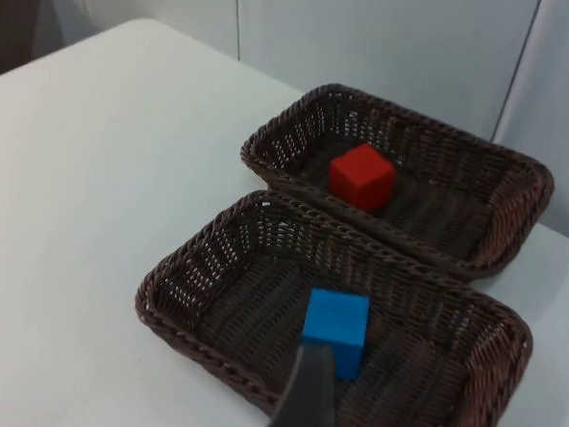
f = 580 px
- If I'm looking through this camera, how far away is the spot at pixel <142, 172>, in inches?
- About 27.5 in.
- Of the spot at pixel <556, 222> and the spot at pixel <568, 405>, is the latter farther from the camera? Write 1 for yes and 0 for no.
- 0
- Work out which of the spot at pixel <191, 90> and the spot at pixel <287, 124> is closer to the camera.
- The spot at pixel <287, 124>.
